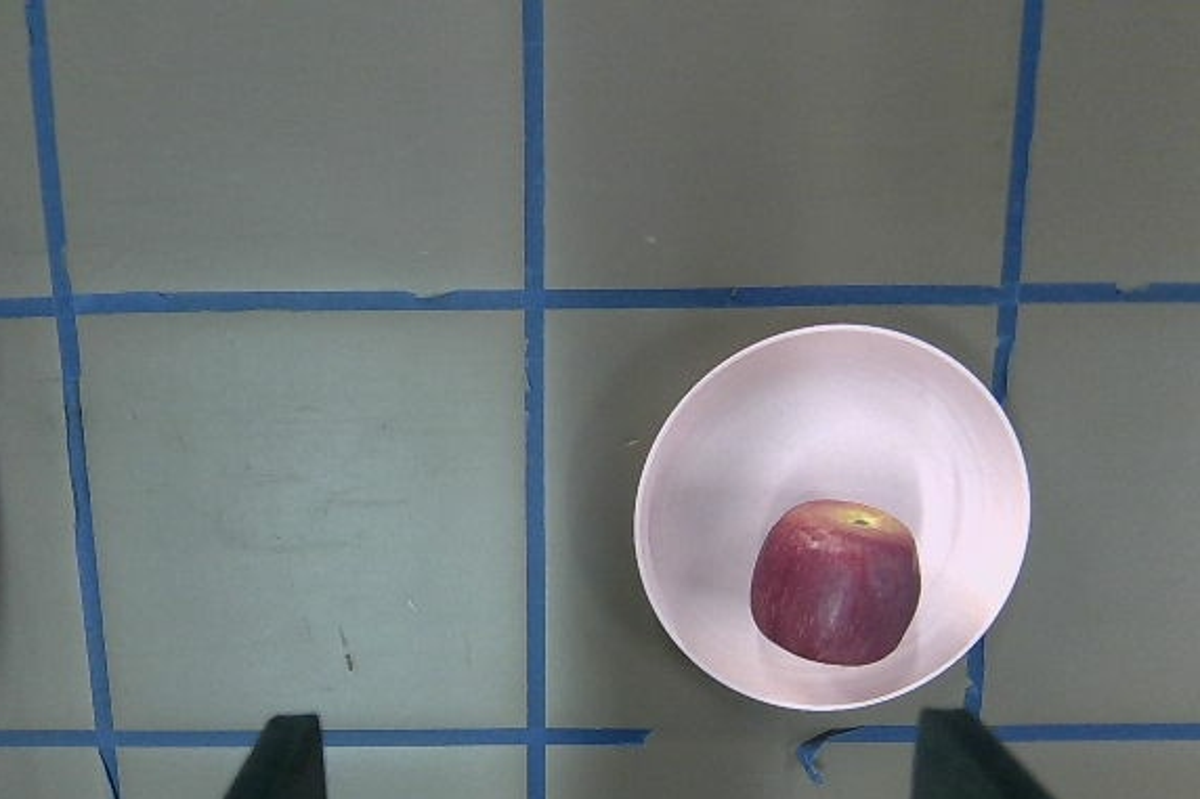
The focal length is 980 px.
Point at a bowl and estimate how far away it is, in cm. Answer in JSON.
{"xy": [861, 414], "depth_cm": 50.0}
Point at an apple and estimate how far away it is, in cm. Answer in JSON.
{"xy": [838, 565], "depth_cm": 44.1}
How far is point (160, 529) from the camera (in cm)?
51.9
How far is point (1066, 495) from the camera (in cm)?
51.3
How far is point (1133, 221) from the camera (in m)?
0.48
